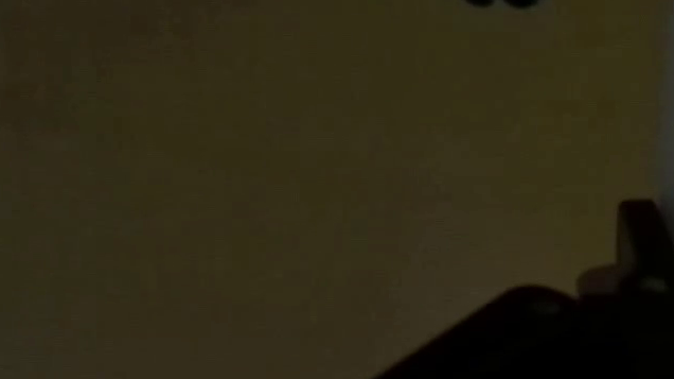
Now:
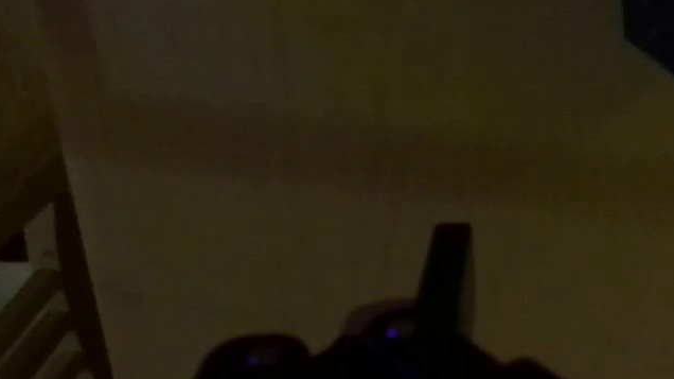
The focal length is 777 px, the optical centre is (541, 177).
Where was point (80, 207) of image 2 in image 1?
out of view
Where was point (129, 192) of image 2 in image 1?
out of view
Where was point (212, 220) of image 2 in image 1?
out of view
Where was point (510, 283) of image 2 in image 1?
[192, 37]
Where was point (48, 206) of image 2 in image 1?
out of view
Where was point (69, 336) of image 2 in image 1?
out of view
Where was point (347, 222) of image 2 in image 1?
out of view
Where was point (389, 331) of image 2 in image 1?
on the gripper
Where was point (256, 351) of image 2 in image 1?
on the gripper
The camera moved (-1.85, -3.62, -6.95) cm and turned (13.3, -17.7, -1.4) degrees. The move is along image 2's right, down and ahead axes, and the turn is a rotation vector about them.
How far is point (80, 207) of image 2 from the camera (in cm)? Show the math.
Same point in image 1: out of view, so can't triangulate
Depth by eye ≈ 35.7 cm
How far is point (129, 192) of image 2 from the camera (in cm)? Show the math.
Same point in image 1: out of view, so can't triangulate
Depth by eye ≈ 35.3 cm
